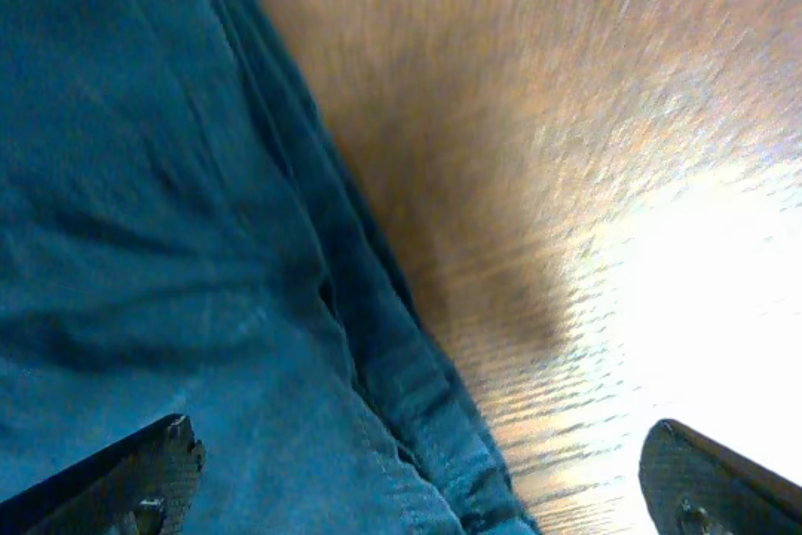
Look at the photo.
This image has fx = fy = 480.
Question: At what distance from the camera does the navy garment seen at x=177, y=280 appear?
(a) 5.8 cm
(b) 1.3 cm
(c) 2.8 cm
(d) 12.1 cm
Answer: d

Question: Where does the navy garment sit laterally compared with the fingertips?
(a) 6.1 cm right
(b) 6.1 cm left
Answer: b

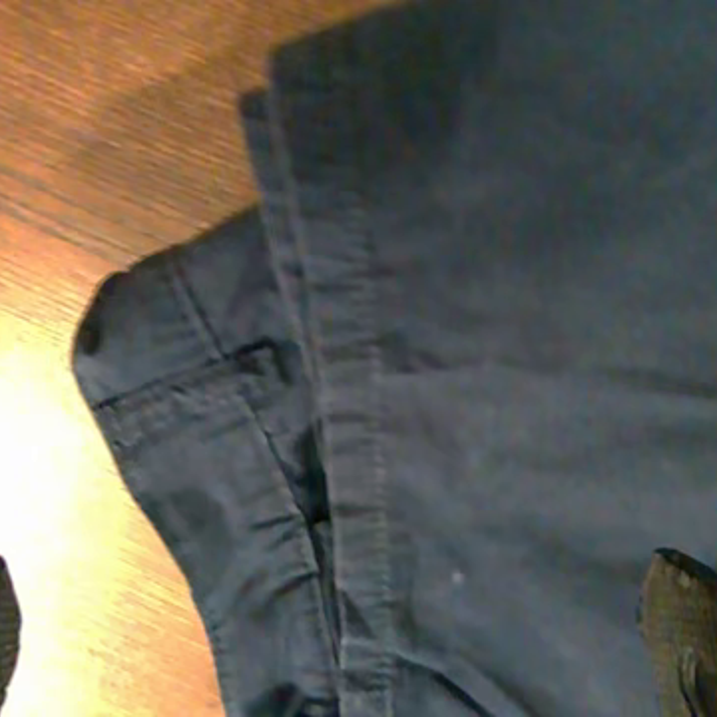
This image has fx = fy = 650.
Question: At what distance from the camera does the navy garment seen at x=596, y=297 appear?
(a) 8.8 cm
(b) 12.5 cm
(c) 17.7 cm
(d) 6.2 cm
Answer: c

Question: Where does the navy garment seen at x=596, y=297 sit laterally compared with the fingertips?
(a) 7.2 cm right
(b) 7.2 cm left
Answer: a

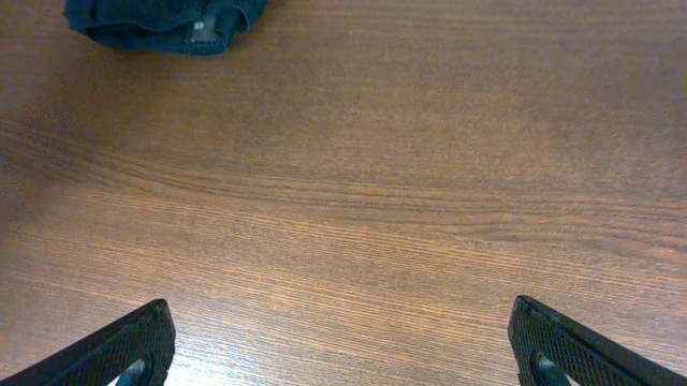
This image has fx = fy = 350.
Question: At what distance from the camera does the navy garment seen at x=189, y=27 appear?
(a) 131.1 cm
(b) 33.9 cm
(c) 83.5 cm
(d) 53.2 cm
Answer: b

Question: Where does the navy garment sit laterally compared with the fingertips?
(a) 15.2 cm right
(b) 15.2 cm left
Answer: b

